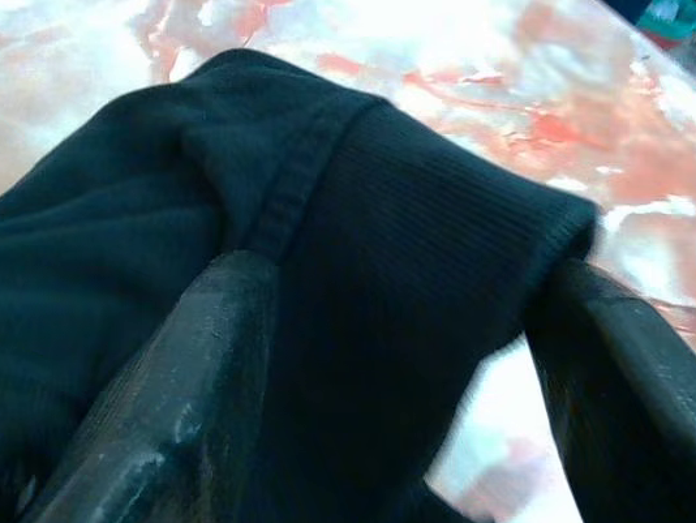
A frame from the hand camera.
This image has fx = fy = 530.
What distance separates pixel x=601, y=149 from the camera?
10.3 inches
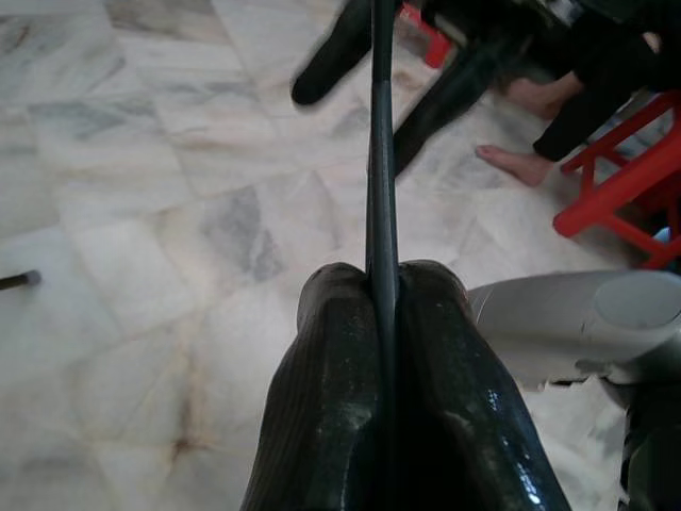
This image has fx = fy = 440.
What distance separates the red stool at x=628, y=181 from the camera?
46.2 inches
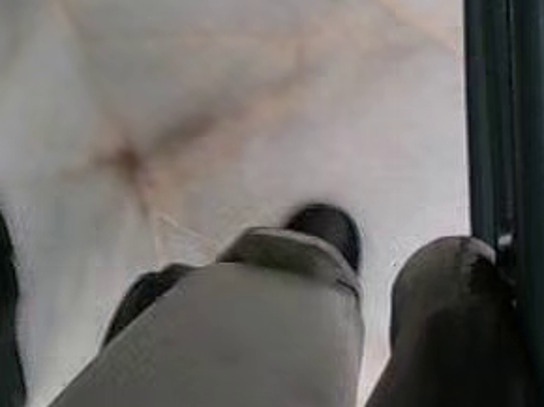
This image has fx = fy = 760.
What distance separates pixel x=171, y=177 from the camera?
24.2 inches
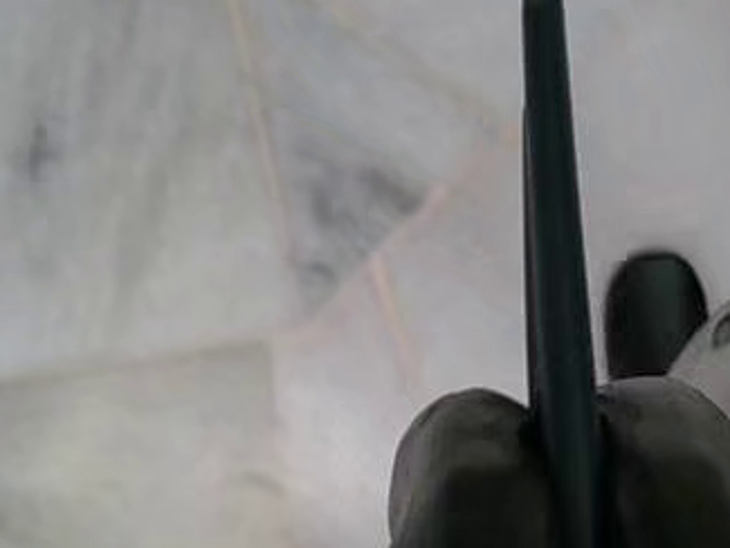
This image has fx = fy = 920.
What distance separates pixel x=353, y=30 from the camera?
24.9 inches
